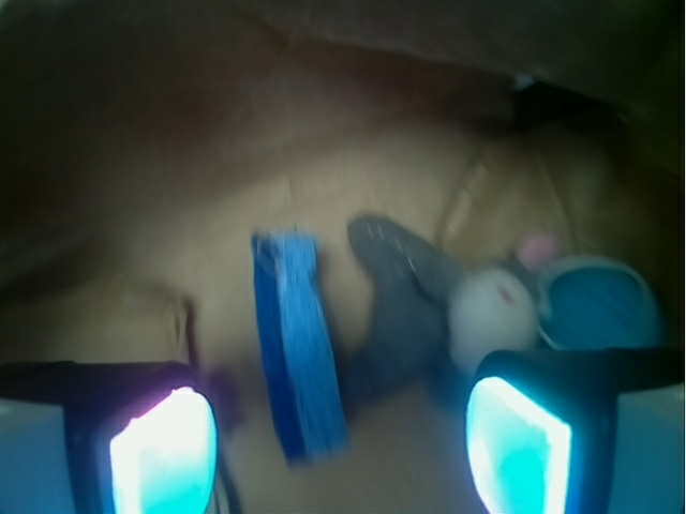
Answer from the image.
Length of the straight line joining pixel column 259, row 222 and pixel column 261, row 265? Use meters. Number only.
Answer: 0.028
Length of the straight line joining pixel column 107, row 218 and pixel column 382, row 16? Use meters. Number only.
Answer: 0.107
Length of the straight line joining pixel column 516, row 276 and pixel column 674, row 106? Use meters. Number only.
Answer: 0.057
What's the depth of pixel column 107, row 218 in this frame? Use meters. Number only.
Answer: 0.120
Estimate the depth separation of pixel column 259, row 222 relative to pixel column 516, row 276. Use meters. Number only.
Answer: 0.027
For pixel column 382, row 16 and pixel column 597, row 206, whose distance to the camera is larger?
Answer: pixel column 597, row 206
